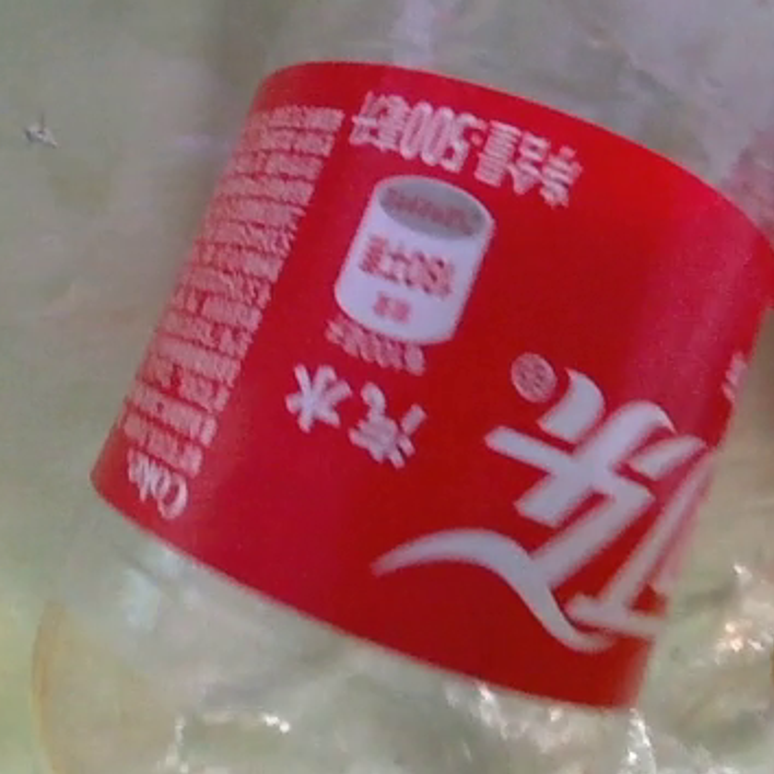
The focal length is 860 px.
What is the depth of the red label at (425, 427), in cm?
7.3
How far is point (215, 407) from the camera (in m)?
0.075
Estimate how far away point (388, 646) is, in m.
0.068
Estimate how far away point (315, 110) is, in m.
0.079
